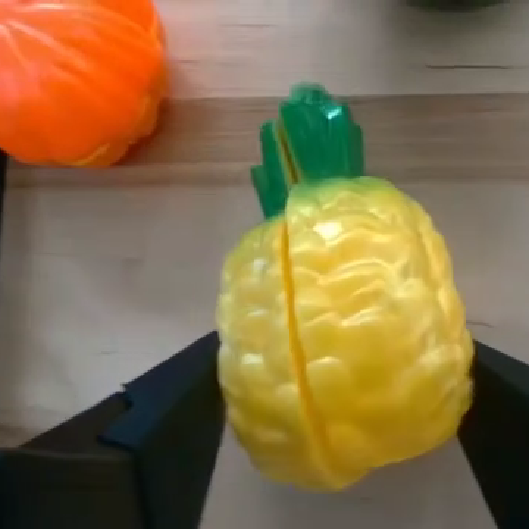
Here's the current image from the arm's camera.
- which direction does the orange fruit @ [55, 74] need to be dragged to reach the yellow toy pineapple @ [344, 350], right or left?
= right
- I'm curious, is the yellow toy pineapple @ [344, 350] narrower than 8 centimetres? Reply YES or NO.
= YES.
- With the orange fruit @ [55, 74] as the fixed target, is the yellow toy pineapple @ [344, 350] moved down or up in the image?
= up
